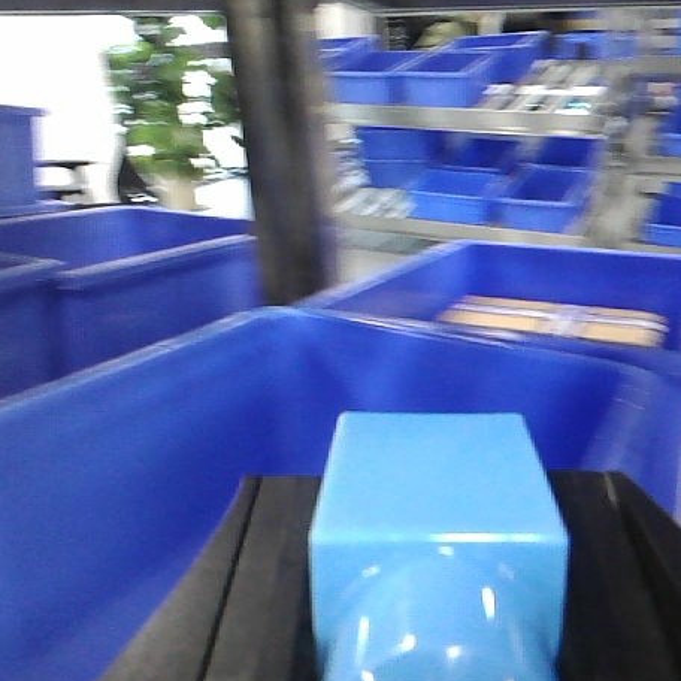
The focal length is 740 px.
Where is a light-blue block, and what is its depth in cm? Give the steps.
Pixel: (439, 493)
Edges: (311, 561), (568, 561)
Apparent size = 568 - 311 = 257 px
Physical size ~ 3.1 cm
Depth = focal length * physical size / apparent size = 740 * 3.1 / 257 = 8.9 cm
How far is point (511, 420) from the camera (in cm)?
11.2
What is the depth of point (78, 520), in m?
0.434
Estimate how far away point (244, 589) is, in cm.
8.8
